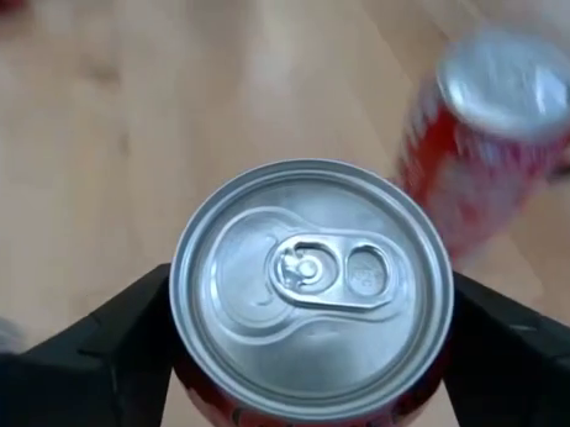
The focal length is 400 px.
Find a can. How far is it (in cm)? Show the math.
Pixel: (310, 278)
Opposite edges: (172, 303), (452, 299)
Size in pixels = √((452 − 172)² + (303 − 299)²) = 280 px
Actual size ≈ 5.5 cm
Distance from the camera = focal length × actual size / size in pixels = 400 × 5.5 / 280 = 7.9 cm
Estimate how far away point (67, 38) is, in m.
0.426
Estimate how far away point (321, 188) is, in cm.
9.2
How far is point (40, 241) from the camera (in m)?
0.297
